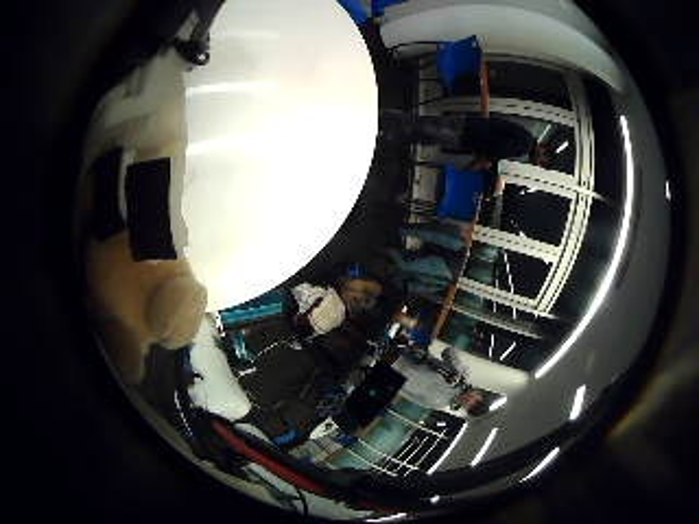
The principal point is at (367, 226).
How far back from the lens is the surface at (466, 201)?
Answer: 1.31 metres
Estimate the distance between the camera and the surface at (256, 239).
Answer: 0.36 metres
Which is nearest the camera out of the surface at (320, 367) and the surface at (385, 232)?
Answer: the surface at (320, 367)
Looking at this photo, what's the depth of the surface at (346, 346)?
Answer: 1.81 metres
What depth does the camera see the surface at (370, 293) at?
Answer: 1.34 metres
how far between the surface at (320, 367) and the surface at (370, 293)
Answer: 0.71 metres
How far into the scene is the surface at (302, 169), counting from the camera?
Answer: 0.42 metres
